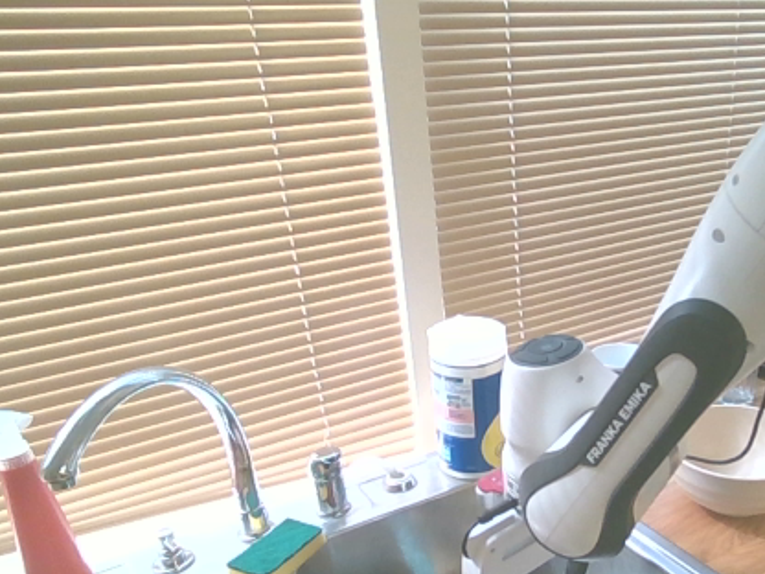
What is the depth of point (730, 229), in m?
0.481
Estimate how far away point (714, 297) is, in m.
0.490
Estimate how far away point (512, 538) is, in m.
0.739
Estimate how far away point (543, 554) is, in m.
0.785
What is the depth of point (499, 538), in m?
0.728
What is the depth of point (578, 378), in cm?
65.9
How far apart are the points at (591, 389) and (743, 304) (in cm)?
20.0
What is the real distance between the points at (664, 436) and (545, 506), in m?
0.122
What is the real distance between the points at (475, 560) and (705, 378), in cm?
34.4
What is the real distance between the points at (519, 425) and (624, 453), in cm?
16.1
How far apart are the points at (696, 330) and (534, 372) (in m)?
0.199
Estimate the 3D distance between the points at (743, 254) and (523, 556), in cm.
41.4
